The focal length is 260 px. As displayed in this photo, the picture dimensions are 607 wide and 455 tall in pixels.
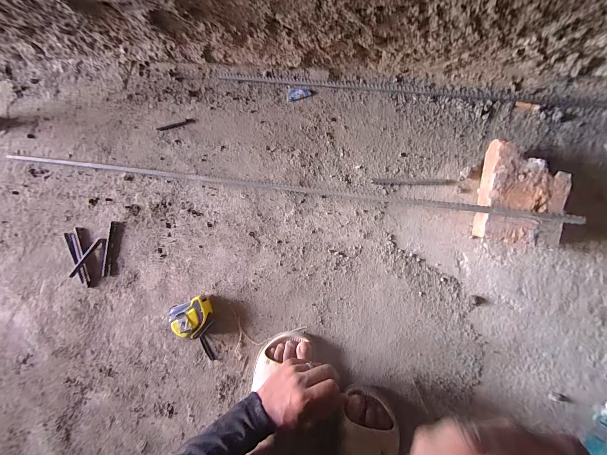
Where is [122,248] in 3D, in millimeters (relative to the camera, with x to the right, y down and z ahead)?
(-388, 46, 560)

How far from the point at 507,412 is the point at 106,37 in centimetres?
98.0

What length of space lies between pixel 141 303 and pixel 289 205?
38.0 cm

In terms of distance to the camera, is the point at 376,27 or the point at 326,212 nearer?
the point at 376,27

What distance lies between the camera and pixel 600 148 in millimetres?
413

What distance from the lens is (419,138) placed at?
1.497ft

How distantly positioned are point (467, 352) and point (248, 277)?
40.0 centimetres

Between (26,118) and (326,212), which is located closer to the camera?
(326,212)

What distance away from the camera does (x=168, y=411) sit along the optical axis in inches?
21.11

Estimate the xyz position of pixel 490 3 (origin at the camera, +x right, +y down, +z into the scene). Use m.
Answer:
(0.224, -0.268, 0.313)

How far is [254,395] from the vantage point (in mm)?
393

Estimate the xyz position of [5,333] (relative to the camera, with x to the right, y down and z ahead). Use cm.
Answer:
(-71.3, 25.5, 62.3)

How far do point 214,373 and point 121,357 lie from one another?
8.63 inches

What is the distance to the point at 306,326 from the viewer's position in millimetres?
478

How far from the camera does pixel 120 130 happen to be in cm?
57.3

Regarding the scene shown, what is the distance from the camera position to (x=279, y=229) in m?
0.494

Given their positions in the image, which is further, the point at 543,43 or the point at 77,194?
the point at 77,194

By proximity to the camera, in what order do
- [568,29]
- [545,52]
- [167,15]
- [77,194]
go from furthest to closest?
[77,194], [167,15], [545,52], [568,29]

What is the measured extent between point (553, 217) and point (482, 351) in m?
0.233

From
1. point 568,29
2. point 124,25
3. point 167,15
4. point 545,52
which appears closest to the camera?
point 568,29

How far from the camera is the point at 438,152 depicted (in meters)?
0.451

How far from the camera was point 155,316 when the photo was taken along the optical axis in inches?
21.36

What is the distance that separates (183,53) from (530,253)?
710 mm
